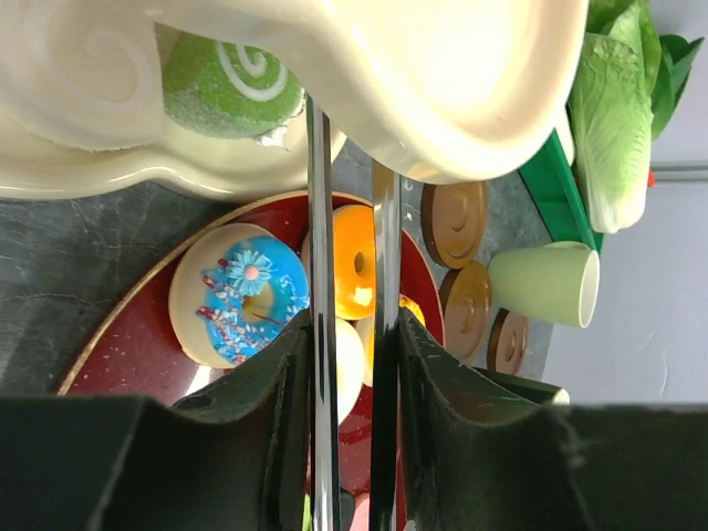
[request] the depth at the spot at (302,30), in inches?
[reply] 2.7in
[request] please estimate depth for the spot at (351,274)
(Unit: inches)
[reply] 9.8in
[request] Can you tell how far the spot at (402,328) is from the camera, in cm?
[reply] 12.1cm
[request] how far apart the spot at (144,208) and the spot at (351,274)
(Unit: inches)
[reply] 4.4in
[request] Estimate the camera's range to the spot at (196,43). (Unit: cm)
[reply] 16.6cm
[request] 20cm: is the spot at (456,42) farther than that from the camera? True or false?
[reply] false
